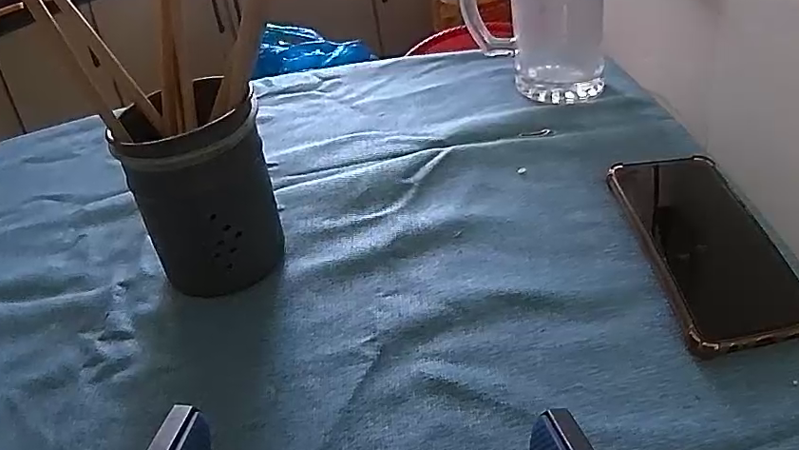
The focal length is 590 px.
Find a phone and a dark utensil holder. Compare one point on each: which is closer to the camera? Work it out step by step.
Phone: at (735, 294), depth: about 25.5 cm
Dark utensil holder: at (201, 186), depth: about 28.1 cm
Depths: 25.5 < 28.1
Answer: phone
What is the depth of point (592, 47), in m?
0.43
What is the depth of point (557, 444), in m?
0.10
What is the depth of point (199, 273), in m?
0.32
